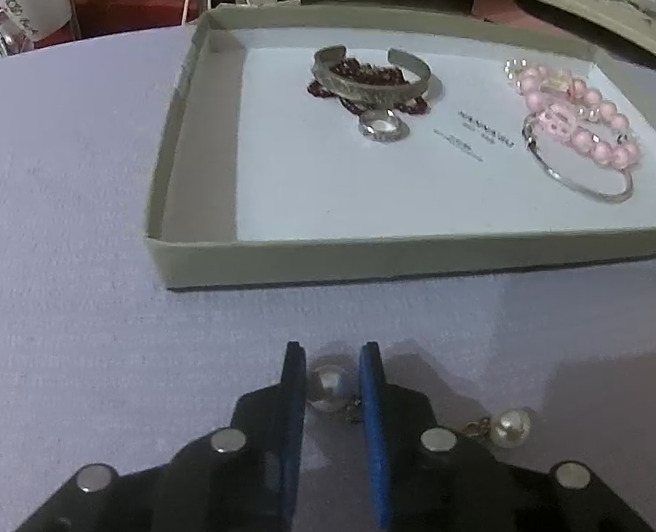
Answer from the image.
The distance between the lens and the surface at (x=271, y=407) is 3 inches.
In this image, the depth of the surface at (x=170, y=10) is roughly 19 inches.
The surface at (x=177, y=114) lies at roughly 7 inches from the camera.
